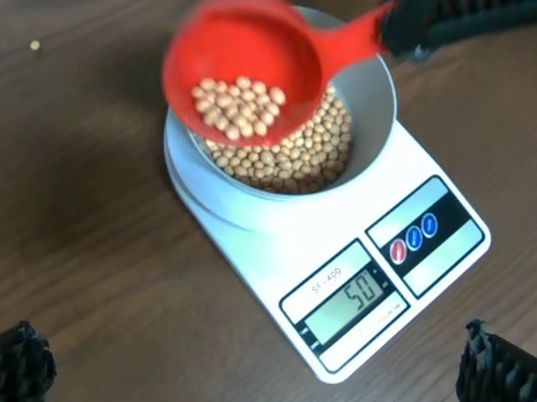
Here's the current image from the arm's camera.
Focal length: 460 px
### Are the gripper fingertips closer than 210 mm to the red scoop at (245, 35)? Write 1 for yes and 0 for no.
1

### left/right distance from the fingertips to the white scale at (345, 254)
Report lengths in mm.
Right by 55 mm.

